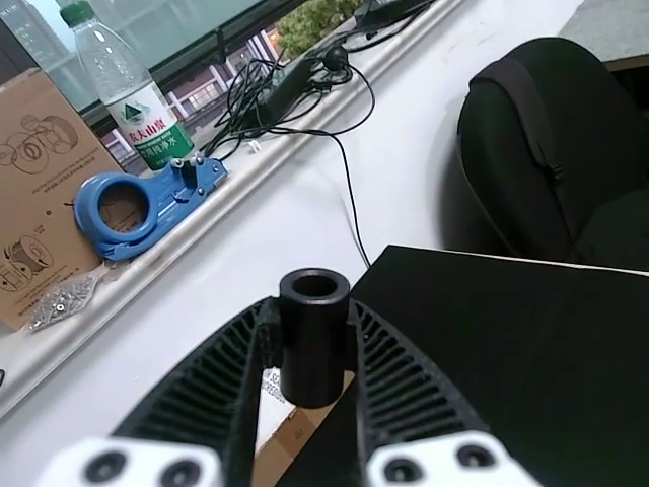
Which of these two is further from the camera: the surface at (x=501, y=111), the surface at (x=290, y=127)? From the camera's viewpoint, the farther of the surface at (x=501, y=111) and the surface at (x=290, y=127) is the surface at (x=501, y=111).
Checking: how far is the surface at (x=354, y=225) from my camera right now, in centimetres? From the viewpoint of this photo, the surface at (x=354, y=225) is 72.5 centimetres away.
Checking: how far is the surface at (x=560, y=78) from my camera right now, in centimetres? Relative to the camera, the surface at (x=560, y=78) sits at a depth of 78.9 centimetres.
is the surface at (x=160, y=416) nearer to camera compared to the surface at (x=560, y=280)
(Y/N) Y.
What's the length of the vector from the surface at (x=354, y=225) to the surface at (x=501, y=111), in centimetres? Taking depth into account, the surface at (x=354, y=225) and the surface at (x=501, y=111) are 29.9 centimetres apart.
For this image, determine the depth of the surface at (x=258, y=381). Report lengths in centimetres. The distance from the camera to the surface at (x=258, y=381) is 11.0 centimetres.
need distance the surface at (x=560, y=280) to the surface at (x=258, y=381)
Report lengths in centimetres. The estimated distance from the surface at (x=258, y=381) to the surface at (x=560, y=280) is 54.2 centimetres.
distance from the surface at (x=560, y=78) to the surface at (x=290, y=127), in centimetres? The distance of the surface at (x=560, y=78) from the surface at (x=290, y=127) is about 50.7 centimetres.
